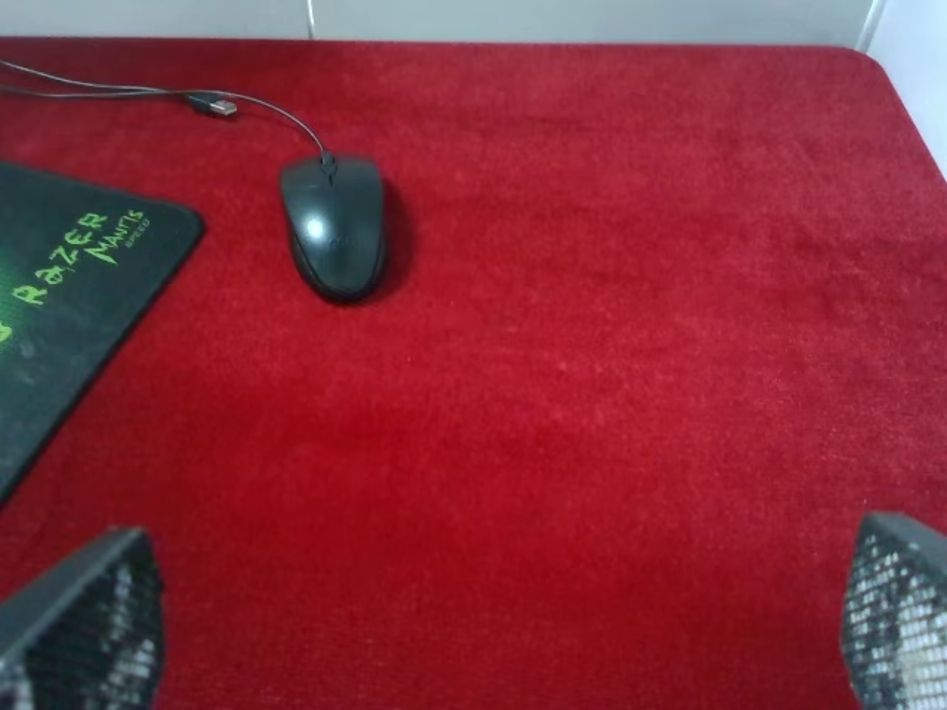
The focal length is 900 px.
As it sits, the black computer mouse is 3.8 cm tall.
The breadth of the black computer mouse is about 4.8 cm.
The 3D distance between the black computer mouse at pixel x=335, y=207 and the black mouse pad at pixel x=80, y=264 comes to 14.4 cm.
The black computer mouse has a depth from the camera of 47.9 cm.
